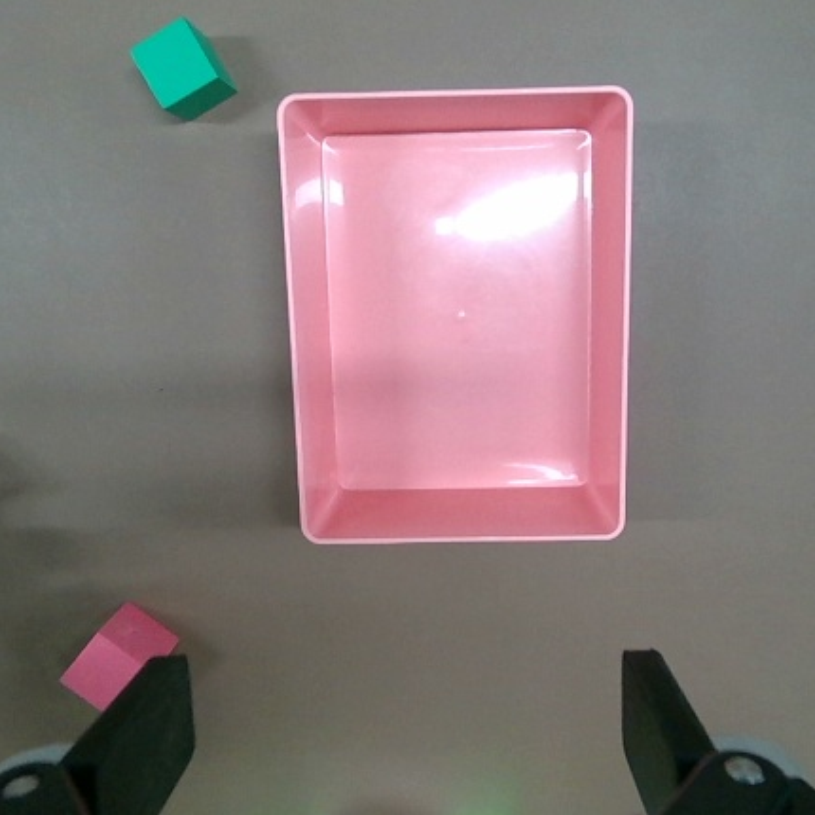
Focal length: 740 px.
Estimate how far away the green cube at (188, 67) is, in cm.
55.0
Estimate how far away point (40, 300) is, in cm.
61.7
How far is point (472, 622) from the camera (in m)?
0.67
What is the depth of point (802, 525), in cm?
64.4
